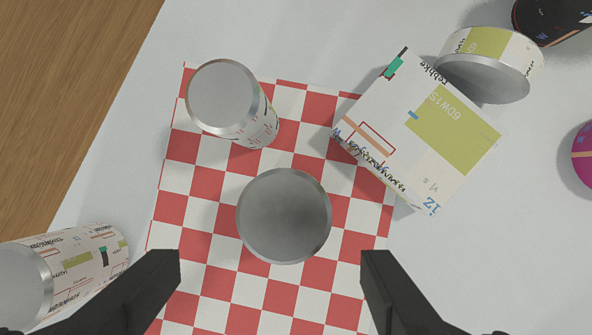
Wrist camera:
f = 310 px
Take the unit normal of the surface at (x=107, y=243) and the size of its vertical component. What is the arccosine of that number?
90°.
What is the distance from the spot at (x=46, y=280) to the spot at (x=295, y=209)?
0.204 metres.
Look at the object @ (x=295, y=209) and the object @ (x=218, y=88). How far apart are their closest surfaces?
0.031 metres.
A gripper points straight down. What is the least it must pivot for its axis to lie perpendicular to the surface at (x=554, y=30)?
90°.
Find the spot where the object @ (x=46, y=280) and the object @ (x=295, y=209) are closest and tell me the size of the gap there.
0.153 metres.
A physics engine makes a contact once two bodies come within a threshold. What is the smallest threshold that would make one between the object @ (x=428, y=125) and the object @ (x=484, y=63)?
0.007 metres.
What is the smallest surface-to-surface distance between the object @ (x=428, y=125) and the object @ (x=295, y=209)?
0.045 metres.
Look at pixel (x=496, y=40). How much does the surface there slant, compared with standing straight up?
70°.
